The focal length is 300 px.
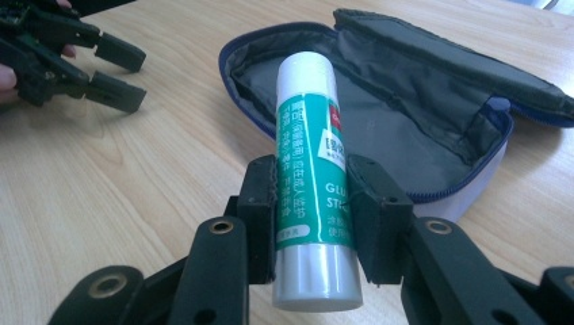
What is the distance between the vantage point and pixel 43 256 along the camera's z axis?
172 millimetres

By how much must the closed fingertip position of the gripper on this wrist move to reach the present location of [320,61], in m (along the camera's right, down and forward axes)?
(0.007, -0.054, 0.026)

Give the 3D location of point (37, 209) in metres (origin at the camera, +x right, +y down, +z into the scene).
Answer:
(-0.165, 0.031, 0.194)

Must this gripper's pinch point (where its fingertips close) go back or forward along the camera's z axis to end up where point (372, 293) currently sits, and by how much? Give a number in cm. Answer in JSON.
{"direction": "forward", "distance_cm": 4.1}

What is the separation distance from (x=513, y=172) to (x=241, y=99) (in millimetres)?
201

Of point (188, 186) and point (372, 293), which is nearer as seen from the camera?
point (372, 293)

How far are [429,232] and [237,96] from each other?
0.583ft

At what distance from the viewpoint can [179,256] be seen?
0.555 ft

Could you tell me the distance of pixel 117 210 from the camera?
191mm

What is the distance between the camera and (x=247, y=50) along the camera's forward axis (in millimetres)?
261

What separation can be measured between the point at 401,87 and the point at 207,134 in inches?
6.51

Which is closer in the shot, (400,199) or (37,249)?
(400,199)

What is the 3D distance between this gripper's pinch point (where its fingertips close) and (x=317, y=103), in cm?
2.9

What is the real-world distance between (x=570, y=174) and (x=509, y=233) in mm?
77

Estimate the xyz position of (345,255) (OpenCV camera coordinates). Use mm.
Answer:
(16, 25, 80)

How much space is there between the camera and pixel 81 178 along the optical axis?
0.211m

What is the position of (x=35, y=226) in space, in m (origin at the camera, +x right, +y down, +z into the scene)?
(-0.159, 0.041, 0.185)

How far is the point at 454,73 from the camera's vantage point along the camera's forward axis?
214mm

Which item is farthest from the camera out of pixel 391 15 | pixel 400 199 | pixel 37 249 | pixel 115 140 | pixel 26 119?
pixel 391 15

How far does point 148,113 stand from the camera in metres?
0.257

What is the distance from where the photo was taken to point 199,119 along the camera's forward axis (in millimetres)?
250

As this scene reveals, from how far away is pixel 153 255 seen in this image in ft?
0.559

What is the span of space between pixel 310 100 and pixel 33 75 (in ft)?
0.681

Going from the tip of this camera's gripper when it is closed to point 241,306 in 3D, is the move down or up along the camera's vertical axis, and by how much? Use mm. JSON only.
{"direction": "down", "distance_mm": 17}

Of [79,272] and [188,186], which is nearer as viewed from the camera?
[79,272]

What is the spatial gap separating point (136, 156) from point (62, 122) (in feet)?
0.294

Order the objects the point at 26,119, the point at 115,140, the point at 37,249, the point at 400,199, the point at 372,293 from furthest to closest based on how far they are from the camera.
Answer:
the point at 26,119
the point at 115,140
the point at 37,249
the point at 372,293
the point at 400,199
